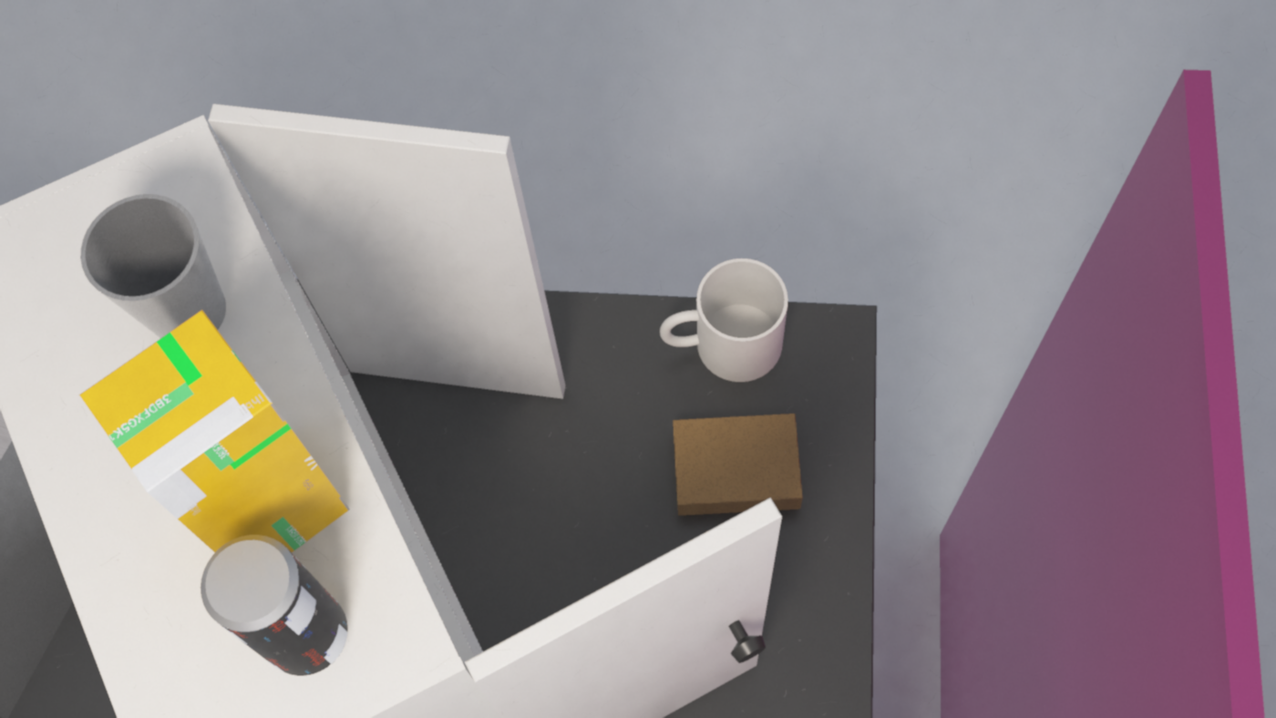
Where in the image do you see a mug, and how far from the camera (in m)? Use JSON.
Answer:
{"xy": [737, 313], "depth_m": 1.545}

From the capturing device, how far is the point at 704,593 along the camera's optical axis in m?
1.047

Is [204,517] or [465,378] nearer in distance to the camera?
[204,517]

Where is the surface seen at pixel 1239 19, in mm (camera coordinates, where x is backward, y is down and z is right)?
(-2643, -580, 1028)

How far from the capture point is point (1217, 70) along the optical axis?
2607 millimetres

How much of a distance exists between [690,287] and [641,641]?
145.1 centimetres

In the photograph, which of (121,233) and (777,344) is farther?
(777,344)

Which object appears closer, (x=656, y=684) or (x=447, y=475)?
(x=656, y=684)

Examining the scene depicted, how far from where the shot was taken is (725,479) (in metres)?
1.447

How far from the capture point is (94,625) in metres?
0.958

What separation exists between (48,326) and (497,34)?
5.726 feet

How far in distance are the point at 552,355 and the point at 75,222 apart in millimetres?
477

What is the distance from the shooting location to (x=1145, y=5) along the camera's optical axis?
2661 millimetres

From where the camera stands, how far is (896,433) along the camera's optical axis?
2.385 meters

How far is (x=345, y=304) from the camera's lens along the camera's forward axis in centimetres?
137.6

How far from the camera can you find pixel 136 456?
2.600 ft

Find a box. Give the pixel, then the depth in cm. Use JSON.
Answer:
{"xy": [736, 464], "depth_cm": 145.2}

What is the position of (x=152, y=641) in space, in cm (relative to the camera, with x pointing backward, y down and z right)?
(-95.3, 17.4, -29.9)

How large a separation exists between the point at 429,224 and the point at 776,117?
149.2cm
